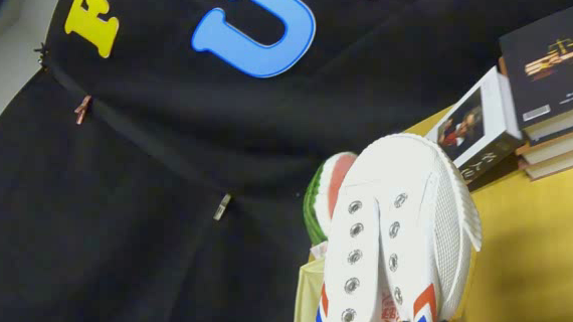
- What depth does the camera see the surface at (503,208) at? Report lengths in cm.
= 43.0
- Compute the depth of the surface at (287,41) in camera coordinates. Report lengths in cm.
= 86.1
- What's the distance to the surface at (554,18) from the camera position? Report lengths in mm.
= 409
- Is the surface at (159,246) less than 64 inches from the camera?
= yes
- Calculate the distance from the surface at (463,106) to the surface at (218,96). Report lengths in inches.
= 30.7
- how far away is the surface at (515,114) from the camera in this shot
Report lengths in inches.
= 14.2
